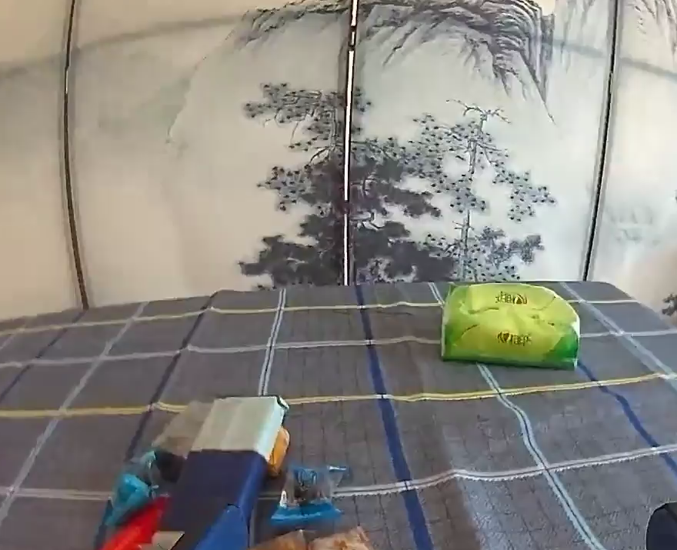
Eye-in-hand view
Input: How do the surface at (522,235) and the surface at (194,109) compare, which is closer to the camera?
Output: It's the surface at (194,109).
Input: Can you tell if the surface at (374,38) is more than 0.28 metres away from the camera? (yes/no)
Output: Yes.
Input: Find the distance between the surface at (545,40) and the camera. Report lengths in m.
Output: It's about 0.729 metres away.
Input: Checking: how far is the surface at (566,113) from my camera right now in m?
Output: The depth is 0.777 metres.
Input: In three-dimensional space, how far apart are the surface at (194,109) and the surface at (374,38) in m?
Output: ~0.303 metres
